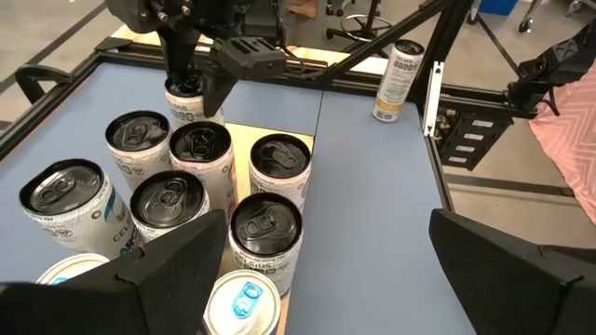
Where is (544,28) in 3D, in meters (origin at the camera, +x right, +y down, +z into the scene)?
(2.870, -1.667, 3.510)

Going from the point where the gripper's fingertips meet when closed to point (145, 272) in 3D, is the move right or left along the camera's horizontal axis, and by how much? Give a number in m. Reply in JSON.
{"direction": "left", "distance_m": 0.042}

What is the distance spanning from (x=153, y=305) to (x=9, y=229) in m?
0.494

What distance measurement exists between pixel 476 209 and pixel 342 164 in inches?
57.05

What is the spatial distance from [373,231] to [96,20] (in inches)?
117.28

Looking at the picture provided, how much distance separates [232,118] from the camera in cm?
60.1

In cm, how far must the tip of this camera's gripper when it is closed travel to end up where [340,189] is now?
40.5

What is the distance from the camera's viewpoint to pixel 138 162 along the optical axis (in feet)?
0.858

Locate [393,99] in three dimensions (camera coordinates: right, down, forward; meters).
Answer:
(0.186, -0.142, 0.606)

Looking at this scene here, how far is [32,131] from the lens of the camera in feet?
1.705

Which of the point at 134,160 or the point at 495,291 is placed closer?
the point at 495,291

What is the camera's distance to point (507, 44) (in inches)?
122.73

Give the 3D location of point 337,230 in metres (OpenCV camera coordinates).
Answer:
(0.056, 0.092, 0.456)

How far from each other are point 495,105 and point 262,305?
2.449 feet

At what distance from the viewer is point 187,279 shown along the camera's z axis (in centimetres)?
7.7

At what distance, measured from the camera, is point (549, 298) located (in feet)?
0.201

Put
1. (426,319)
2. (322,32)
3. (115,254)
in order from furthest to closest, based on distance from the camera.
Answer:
(322,32) > (426,319) > (115,254)

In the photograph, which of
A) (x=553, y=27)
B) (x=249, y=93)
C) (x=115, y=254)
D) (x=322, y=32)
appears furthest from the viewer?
(x=553, y=27)

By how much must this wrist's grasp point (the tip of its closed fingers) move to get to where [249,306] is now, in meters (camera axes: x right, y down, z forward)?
(-0.044, 0.071, 0.088)

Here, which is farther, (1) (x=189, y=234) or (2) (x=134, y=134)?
(2) (x=134, y=134)

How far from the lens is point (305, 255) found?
424 mm

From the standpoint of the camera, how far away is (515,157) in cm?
199.2

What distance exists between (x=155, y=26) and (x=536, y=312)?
11.48 inches

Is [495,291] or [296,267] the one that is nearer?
[495,291]

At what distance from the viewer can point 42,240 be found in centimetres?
39.3

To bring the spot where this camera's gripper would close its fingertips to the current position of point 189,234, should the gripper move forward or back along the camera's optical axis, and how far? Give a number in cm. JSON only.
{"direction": "back", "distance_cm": 2.7}
